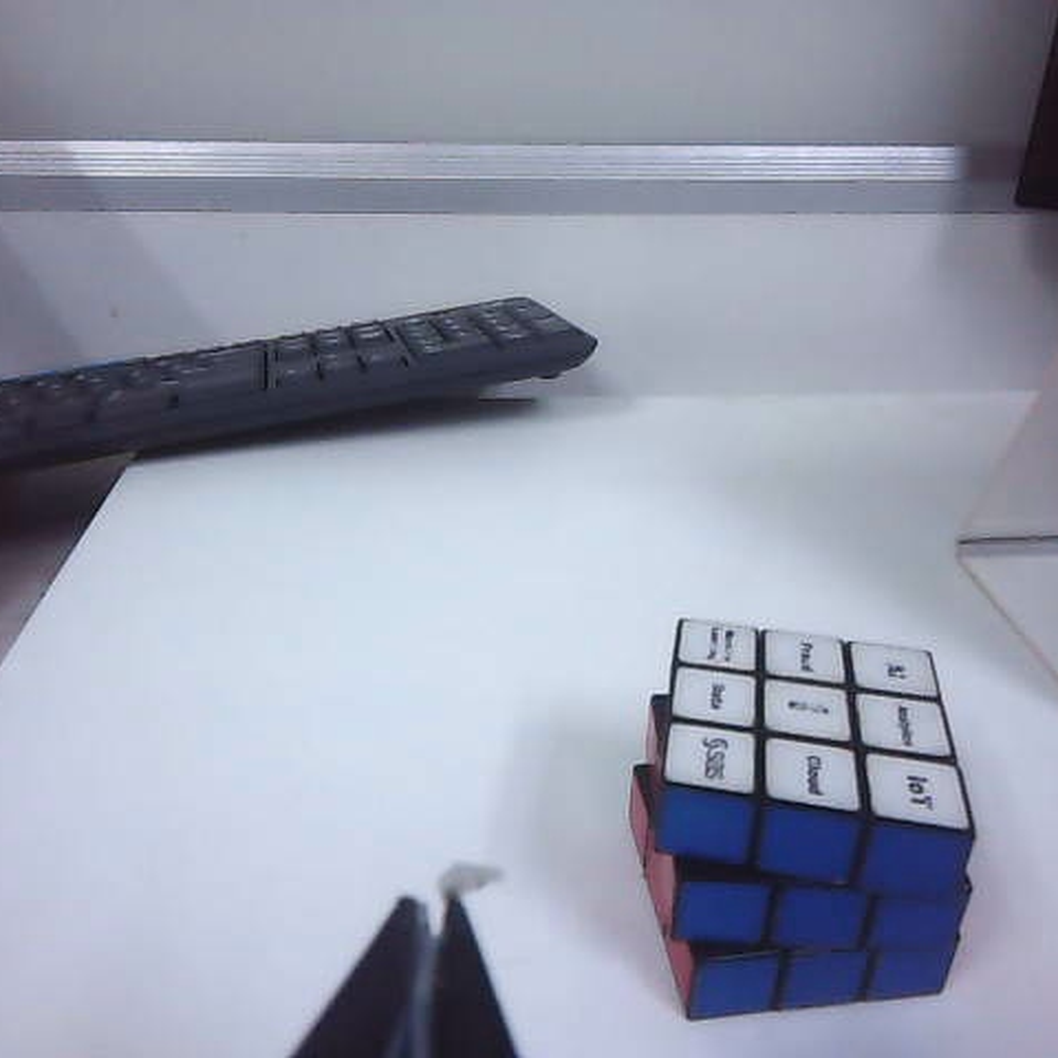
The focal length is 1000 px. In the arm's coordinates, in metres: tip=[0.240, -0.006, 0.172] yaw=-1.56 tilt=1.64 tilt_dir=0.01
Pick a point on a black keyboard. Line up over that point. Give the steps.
Black keyboard: pixel (206, 386)
Where the gripper would land: below the image
Error right in the image ≈ -0.137 m
Error up in the image ≈ 0.360 m
Image right, in the arm's axes = (cos(yaw), sin(yaw)) = (cos(-1.56), sin(-1.56)) = (0.011, -1.000)
Image up, in the arm's axes = (-sin(yaw), cos(yaw)) = (1.000, 0.011)
Move = error right * image right + error up * image up = -0.137 * (0.011, -1.000) + 0.360 * (1.000, 0.011) = (0.358, 0.141) m
Goal = tip + move = (0.240, -0.006) + (0.358, 0.141) = (0.598, 0.135) m
Distance to move = sqrt(0.358^2 + 0.141^2) = 0.385 m
Lined up before the move (within 0.02 m)? 0.385 >= 0.02, so no
